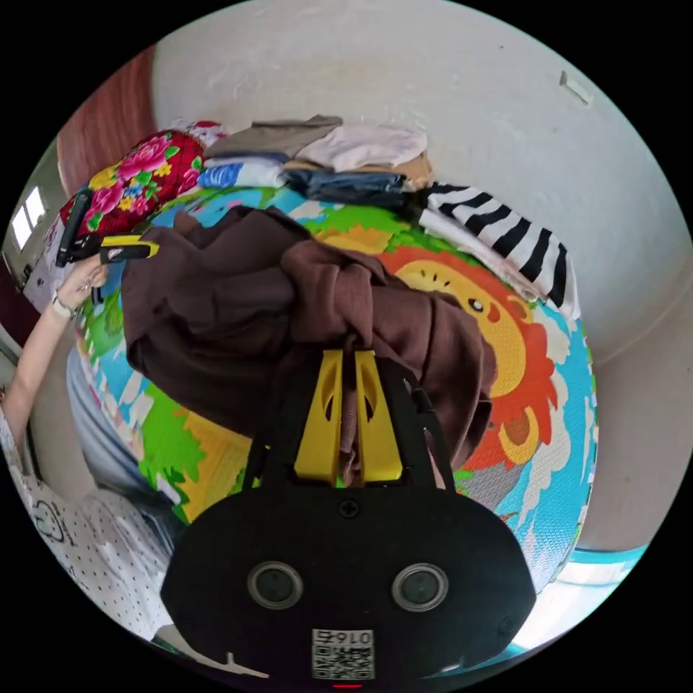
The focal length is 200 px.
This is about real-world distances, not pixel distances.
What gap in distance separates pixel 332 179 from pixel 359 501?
584 mm

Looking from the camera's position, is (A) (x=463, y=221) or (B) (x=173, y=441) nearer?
(B) (x=173, y=441)

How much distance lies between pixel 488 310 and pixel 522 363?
0.116 meters

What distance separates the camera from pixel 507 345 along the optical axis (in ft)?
0.949

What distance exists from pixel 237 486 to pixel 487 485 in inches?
12.01

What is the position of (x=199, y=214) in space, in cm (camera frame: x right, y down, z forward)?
(-46.1, -42.5, 44.5)

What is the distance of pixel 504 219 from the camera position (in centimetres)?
38.9

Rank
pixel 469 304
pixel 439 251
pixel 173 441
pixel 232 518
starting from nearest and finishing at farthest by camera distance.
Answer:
1. pixel 232 518
2. pixel 173 441
3. pixel 469 304
4. pixel 439 251

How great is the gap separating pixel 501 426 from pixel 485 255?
1.174 ft

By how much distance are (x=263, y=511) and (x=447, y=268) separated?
45.5 cm

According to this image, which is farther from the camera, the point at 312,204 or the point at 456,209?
the point at 312,204

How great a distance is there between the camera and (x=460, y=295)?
334 mm

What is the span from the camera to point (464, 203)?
394 millimetres

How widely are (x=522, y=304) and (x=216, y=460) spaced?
24.32 inches

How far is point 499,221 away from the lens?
360mm

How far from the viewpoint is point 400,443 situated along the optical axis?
0.218ft

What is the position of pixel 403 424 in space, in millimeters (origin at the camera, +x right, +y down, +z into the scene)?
(21, 28, 73)

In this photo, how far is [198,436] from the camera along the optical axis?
0.201 m

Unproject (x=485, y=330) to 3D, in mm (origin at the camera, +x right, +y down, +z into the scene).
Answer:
(236, -35, 300)

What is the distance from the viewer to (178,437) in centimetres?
19.6

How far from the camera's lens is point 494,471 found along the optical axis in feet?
0.645

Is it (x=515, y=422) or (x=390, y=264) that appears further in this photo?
(x=390, y=264)

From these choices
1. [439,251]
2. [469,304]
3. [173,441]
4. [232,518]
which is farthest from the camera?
[439,251]
